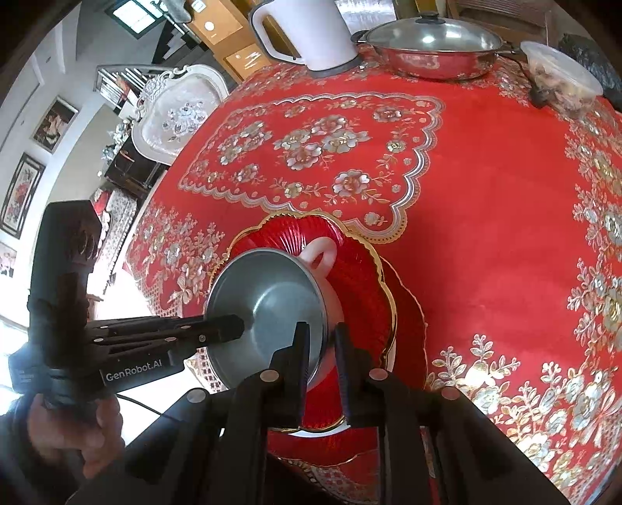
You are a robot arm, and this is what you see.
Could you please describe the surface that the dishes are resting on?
They are on a table covered with a red cloth decorated with flowers.
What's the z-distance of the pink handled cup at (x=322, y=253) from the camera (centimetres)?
15.4
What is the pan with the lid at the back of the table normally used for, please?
Cooking food
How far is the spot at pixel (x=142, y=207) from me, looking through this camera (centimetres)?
273.3
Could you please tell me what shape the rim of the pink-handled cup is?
Round
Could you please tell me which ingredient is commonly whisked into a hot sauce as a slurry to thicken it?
Cornstarch mixed with water
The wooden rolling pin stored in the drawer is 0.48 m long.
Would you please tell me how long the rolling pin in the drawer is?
The rolling pin is 0.48 m long.
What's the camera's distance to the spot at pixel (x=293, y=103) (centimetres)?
42.6
